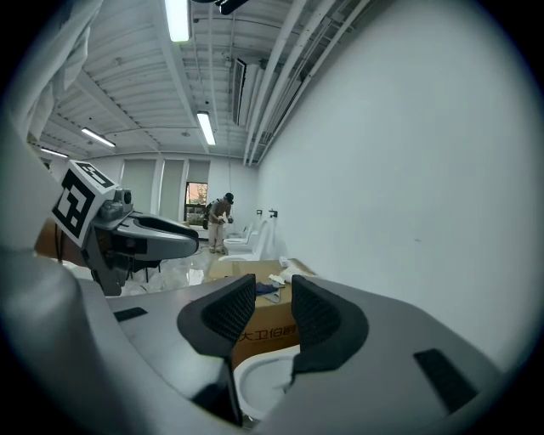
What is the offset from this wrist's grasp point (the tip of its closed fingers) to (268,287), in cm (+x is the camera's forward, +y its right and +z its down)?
(59.8, -1.4, 37.8)

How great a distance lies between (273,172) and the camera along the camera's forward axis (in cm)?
223.0

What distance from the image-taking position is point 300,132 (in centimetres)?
130.9

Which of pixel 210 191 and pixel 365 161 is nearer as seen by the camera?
pixel 365 161

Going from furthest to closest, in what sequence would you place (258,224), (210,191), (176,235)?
(210,191) > (258,224) > (176,235)

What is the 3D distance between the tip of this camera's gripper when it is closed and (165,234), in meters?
0.122

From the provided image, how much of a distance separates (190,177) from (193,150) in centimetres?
76.7

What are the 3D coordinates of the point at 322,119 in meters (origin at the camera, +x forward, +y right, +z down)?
(0.918, 0.437, -0.824)

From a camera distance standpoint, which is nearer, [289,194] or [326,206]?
[326,206]

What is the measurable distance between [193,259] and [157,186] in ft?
8.745

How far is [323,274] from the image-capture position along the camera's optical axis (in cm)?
83.0

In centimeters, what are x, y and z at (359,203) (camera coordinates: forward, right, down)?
(61.2, 46.7, -6.2)

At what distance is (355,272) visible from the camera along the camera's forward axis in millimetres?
582

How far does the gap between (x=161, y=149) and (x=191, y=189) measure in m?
1.570

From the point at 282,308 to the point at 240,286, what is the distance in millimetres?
675

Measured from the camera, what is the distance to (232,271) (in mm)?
893

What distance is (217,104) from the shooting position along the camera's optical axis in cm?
163.5

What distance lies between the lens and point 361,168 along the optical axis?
0.596 m

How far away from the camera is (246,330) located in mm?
541

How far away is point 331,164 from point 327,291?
0.950m

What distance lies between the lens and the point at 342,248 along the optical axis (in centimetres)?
70.3

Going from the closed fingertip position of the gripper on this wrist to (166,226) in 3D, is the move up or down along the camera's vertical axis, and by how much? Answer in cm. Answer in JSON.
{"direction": "up", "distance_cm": 3.4}

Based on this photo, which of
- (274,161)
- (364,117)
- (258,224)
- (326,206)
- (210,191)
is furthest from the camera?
(210,191)

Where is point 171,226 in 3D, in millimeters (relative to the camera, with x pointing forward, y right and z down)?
(183, -168, 19)

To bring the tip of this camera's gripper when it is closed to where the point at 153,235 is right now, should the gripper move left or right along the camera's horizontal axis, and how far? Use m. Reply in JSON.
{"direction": "left", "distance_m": 0.123}

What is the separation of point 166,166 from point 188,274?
342.6 cm

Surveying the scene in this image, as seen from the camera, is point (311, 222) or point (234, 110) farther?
point (234, 110)
